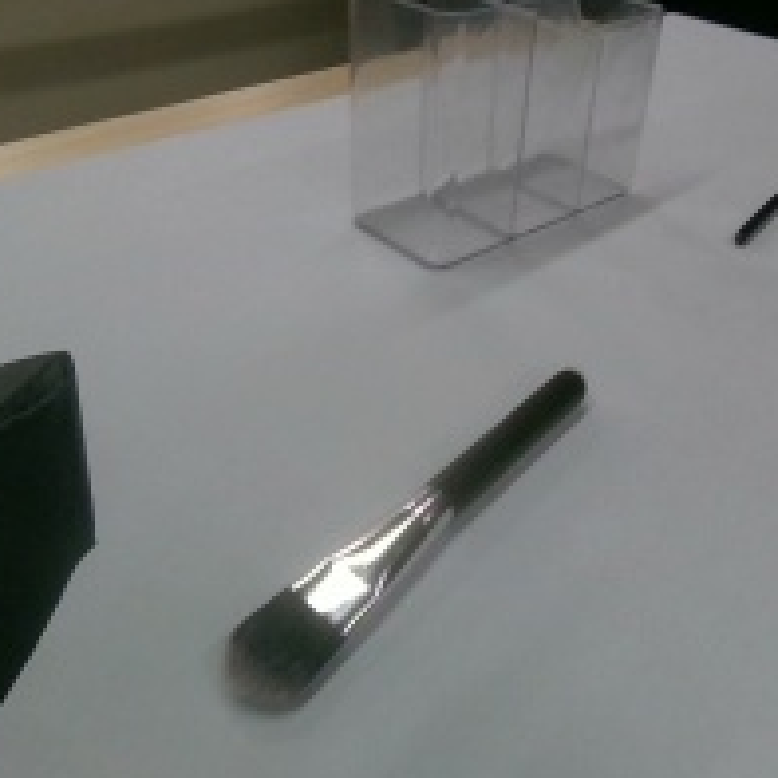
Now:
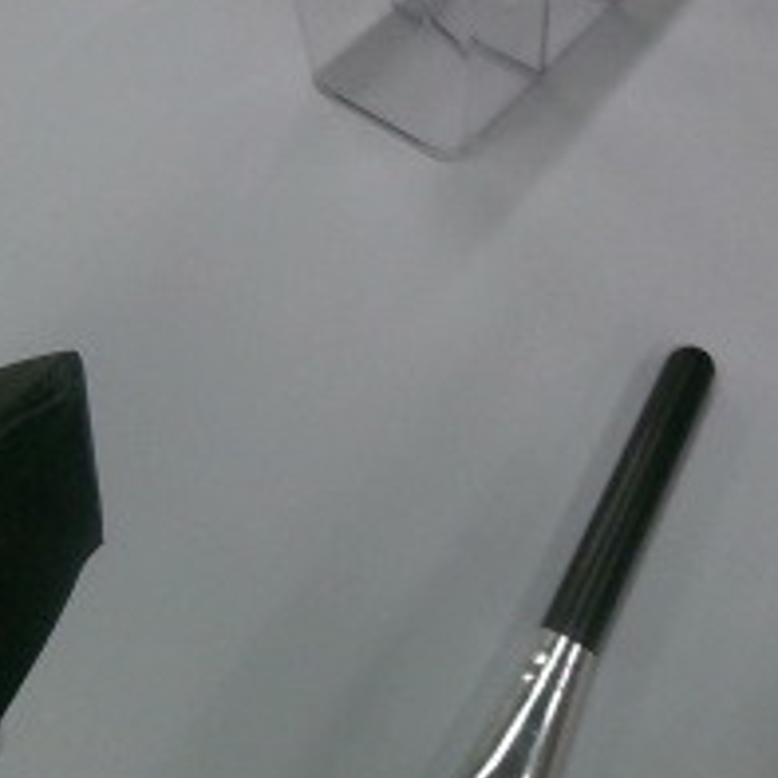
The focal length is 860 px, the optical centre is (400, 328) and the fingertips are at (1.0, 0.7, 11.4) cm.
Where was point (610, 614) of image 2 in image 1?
[473, 500]
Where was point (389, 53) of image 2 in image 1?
[409, 213]
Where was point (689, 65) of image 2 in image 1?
[620, 252]
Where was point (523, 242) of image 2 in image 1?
[475, 319]
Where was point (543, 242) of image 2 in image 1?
[489, 321]
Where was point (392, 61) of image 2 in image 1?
[411, 217]
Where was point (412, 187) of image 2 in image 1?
[407, 283]
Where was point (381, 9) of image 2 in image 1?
[411, 192]
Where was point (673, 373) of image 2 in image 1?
[553, 381]
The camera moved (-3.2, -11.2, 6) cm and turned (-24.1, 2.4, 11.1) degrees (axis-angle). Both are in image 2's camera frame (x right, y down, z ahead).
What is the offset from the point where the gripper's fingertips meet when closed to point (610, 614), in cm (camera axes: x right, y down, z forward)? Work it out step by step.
Match in image 1: (473, 500)
Lens distortion: small
Without the rotation = (473, 500) rotated by (24.1, -2.4, -11.1) degrees = (433, 121)
Shift in y = 121 − 614 = -493 px
Pixels from centre = 121 − 328 = -207 px
Depth = (focal length × move down − pixels from centre × move ahead) ÷ shift = (860 × (-11.2) − (-207) × 6) ÷ (-493) = (-9632 − (-1242)) ÷ (-493) = -8390 ÷ (-493) = 17.0 cm
Right of the camera = (x − centre x) × depth ÷ focal length = (610 − 400) × 17.0 ÷ 860 = 4.2 cm
Down from the camera = (y − centre y) × depth ÷ focal length = (614 − 328) × 17.0 ÷ 860 = 5.7 cm
Offset = (right, down, depth) − fingertips = (4.2, 5.7, 17.0) − (1.0, 0.7, 11.4) = (3.2, 5.0, 5.6) cm
Would closing now pinch that exact spot? no
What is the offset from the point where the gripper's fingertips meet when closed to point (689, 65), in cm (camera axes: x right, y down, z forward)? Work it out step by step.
Match in image 1: (620, 252)
Lens distortion: small
Without the rotation = (620, 252) rotated by (24.1, -2.4, -11.1) degrees = (552, -193)
Shift in y = -193 − 65 = -258 px
Pixels from centre = -193 − 328 = -521 px
Depth = (focal length × move down − pixels from centre × move ahead) ÷ shift = (860 × (-11.2) − (-521) × 6) ÷ (-258) = (-9632 − (-3126)) ÷ (-258) = -6506 ÷ (-258) = 25.2 cm
Right of the camera = (x − centre x) × depth ÷ focal length = (689 − 400) × 25.2 ÷ 860 = 8.5 cm
Down from the camera = (y − centre y) × depth ÷ focal length = (65 − 328) × 25.2 ÷ 860 = -7.7 cm
Offset = (right, down, depth) − fingertips = (8.5, -7.7, 25.2) − (1.0, 0.7, 11.4) = (7.5, -8.4, 13.8) cm
Would closing now pinch that exact spot? no
